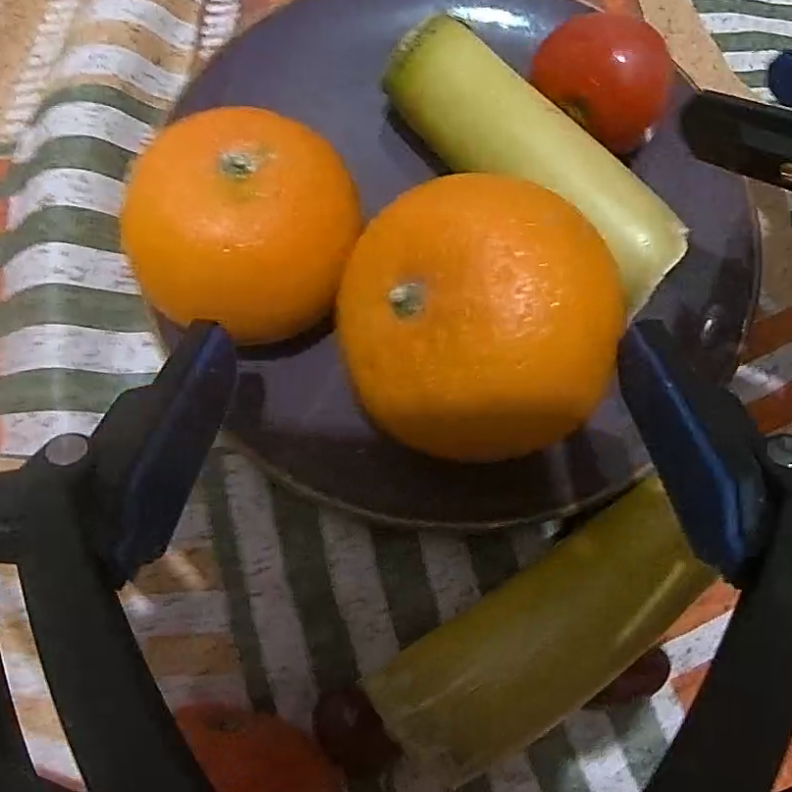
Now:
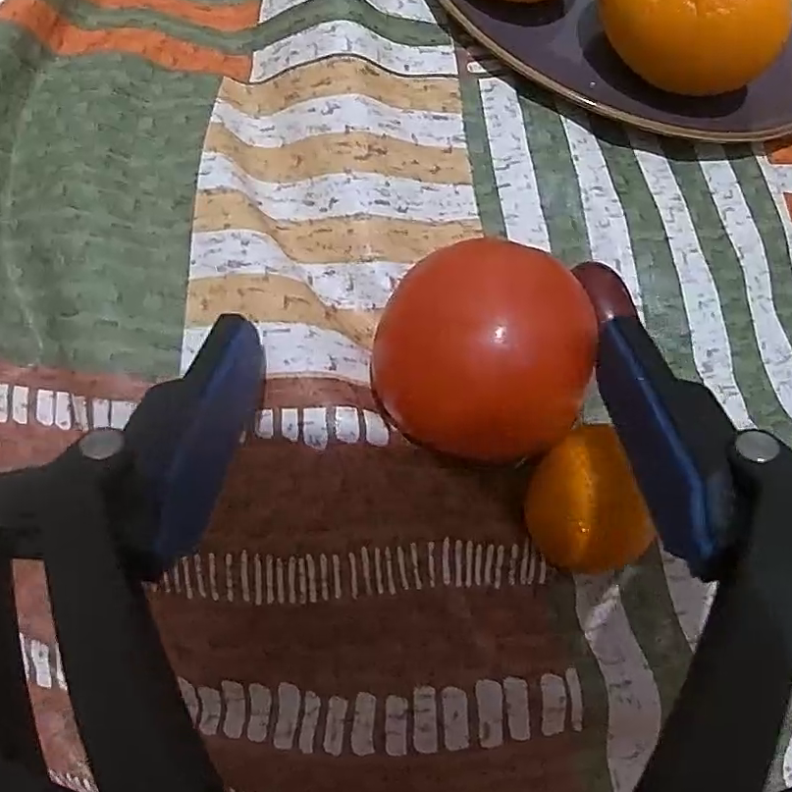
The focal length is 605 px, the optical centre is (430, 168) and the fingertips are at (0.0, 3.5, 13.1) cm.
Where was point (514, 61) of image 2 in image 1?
[247, 448]
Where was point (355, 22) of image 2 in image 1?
[70, 409]
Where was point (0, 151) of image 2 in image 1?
out of view
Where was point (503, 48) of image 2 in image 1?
[237, 423]
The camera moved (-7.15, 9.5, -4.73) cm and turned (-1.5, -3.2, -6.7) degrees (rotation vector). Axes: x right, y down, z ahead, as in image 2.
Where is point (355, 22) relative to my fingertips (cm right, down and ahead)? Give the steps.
In image 1: (70, 409)
Lens distortion: too large to triangulate
Estimated depth: about 18.5 cm
Right of the camera: about -2.4 cm
Down from the camera: about -4.6 cm
From the fingertips = (right, down, depth) - fingertips = (-2.4, -4.6, 18.5) - (0.0, 3.5, 13.1) = (-2.4, -8.1, 5.4) cm
Is that point where the fingertips would close? no
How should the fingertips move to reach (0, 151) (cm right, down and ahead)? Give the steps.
In image 1: out of view, so can't triangulate
Estimated depth: about 14.4 cm
Right of the camera: about -12.6 cm
Down from the camera: about -0.5 cm
From the fingertips = (right, down, depth) - fingertips = (-12.6, -0.5, 14.4) - (0.0, 3.5, 13.1) = (-12.6, -4.0, 1.3) cm
Is that point where the fingertips would close? no
